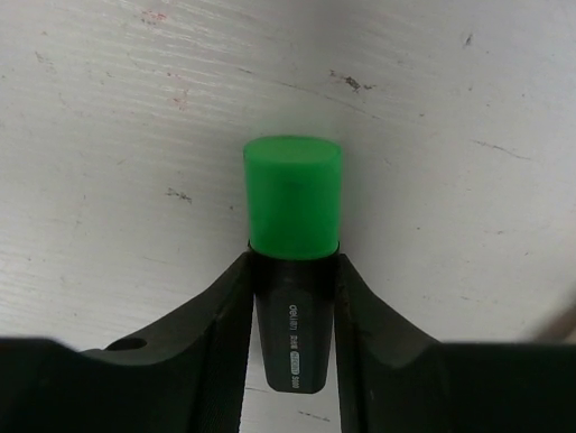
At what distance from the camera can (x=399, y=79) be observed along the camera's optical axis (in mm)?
113

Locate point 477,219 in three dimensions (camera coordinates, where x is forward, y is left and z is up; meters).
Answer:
(0.136, -0.060, -0.001)

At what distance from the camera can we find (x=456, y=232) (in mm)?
139

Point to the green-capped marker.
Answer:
(291,195)

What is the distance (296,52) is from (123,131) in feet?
0.175

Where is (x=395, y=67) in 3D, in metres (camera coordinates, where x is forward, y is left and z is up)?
(0.111, -0.028, 0.038)

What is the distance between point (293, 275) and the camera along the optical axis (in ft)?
0.430

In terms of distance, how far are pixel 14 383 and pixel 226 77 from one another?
0.312 ft

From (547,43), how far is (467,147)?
3.2 centimetres

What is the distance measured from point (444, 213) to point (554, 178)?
0.034 metres

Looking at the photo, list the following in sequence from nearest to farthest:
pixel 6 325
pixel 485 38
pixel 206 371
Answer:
pixel 206 371 → pixel 485 38 → pixel 6 325

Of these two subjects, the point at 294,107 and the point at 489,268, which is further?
the point at 489,268

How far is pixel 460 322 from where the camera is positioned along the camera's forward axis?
162 millimetres

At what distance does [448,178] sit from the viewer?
0.128m

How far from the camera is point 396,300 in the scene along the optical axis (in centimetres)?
15.7

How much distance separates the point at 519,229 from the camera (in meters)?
0.137

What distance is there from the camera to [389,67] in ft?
0.365

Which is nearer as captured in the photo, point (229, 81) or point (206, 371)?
point (206, 371)
